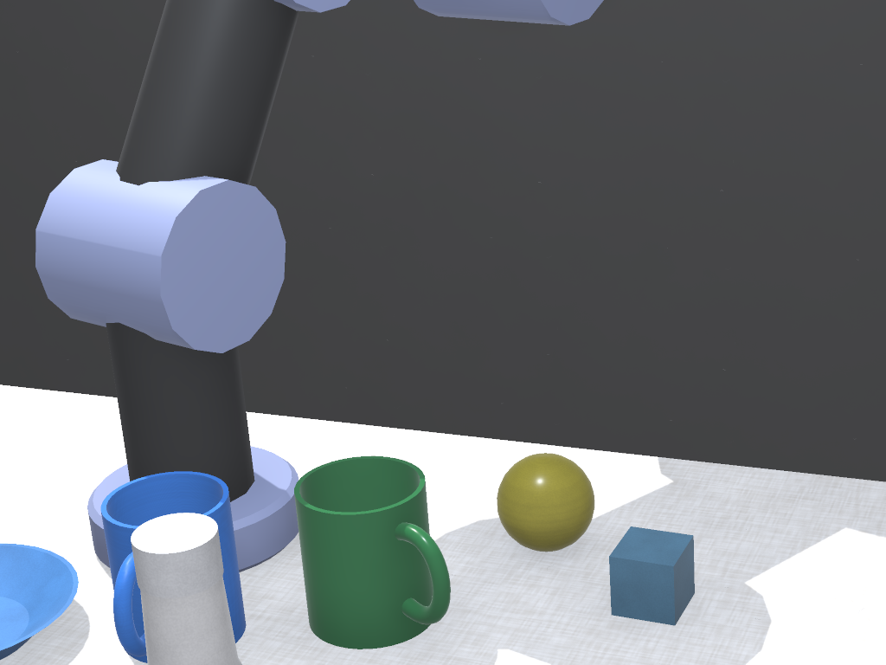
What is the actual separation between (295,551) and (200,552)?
1.592 feet

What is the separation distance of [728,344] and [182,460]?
1.419 feet

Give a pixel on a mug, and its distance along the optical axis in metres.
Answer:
(369, 552), 0.911 metres

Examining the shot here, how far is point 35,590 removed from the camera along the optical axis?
1.00 m

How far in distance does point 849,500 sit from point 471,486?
24.5 cm

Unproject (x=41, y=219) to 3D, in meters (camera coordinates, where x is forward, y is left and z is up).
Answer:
(1.003, 0.241, 0.068)

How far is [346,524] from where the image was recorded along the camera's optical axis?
905 mm

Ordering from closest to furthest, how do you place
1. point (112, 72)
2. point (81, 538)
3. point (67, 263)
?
point (67, 263), point (81, 538), point (112, 72)

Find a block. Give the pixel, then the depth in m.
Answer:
(651, 575), 0.927 m

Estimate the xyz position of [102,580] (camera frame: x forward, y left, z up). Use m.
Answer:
(1.029, 0.210, -0.153)

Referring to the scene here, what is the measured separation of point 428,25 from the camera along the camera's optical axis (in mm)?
1233

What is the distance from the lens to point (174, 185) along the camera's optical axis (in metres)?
0.96

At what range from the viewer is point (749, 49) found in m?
1.15

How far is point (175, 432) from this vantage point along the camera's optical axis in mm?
1010

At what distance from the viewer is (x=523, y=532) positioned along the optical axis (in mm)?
999

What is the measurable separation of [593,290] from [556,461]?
278 mm

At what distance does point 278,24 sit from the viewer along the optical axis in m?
1.00

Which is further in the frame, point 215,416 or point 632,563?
point 215,416

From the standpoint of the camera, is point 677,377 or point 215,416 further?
point 677,377
